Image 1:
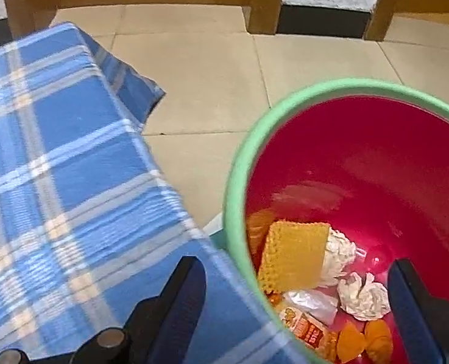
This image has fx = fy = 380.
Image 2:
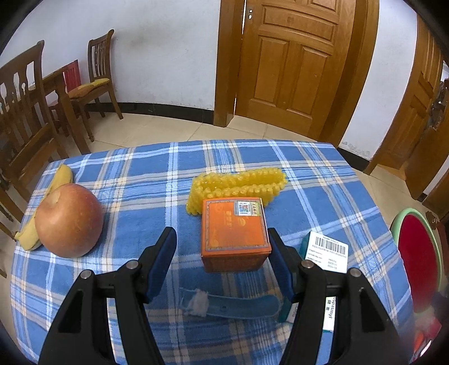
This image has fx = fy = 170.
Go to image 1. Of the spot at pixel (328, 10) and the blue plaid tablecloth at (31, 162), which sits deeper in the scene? The spot at pixel (328, 10).
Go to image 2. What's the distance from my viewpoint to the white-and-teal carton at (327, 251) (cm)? 12.9 cm.
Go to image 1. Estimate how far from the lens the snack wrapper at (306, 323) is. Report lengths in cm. 39.2 cm.
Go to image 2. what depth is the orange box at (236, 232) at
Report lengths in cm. 10.7 cm.
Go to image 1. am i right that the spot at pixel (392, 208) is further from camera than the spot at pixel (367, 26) No.
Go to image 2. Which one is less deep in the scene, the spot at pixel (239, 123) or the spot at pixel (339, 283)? The spot at pixel (339, 283).
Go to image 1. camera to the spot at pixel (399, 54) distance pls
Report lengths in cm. 127.4 cm.
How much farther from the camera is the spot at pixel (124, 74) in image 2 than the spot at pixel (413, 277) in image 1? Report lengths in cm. 103.9 cm.
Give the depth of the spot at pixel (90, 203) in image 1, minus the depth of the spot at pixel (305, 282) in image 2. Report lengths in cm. 13.1 cm.
